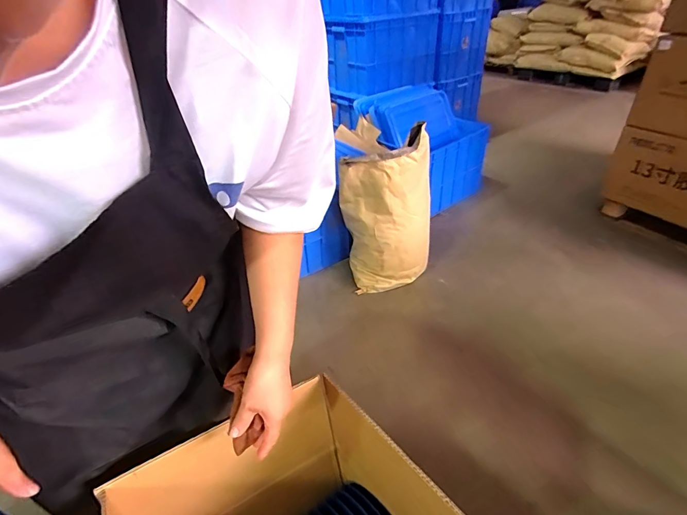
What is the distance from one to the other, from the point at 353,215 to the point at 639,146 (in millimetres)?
1236

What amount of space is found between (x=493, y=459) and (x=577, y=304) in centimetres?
93.0

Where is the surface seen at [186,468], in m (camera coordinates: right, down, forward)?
(-0.243, 0.326, 0.581)

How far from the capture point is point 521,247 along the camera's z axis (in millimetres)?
1754

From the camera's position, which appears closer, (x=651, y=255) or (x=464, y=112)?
(x=651, y=255)

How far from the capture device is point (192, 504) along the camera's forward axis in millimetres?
603

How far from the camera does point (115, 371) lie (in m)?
0.49

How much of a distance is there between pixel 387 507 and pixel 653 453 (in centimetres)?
86.7

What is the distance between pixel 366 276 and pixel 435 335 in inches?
14.06

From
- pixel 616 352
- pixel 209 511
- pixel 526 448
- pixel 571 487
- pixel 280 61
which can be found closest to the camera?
pixel 280 61

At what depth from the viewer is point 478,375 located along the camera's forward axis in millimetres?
1230

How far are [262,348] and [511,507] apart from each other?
0.83 meters

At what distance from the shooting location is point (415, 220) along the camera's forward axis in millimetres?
1421

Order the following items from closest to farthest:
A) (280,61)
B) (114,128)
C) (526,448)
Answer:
(114,128)
(280,61)
(526,448)

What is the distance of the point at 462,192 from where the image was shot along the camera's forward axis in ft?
6.53

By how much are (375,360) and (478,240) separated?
91.8cm

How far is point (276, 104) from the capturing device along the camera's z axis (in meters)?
0.25

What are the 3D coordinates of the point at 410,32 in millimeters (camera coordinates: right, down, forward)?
(368, -1234, 2060)

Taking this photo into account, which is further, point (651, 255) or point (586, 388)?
point (651, 255)

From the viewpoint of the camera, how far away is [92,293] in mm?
270

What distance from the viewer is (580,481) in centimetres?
95.3

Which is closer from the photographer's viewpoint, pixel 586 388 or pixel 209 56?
pixel 209 56

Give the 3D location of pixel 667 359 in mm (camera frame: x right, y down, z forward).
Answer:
(1147, 362, 1331)
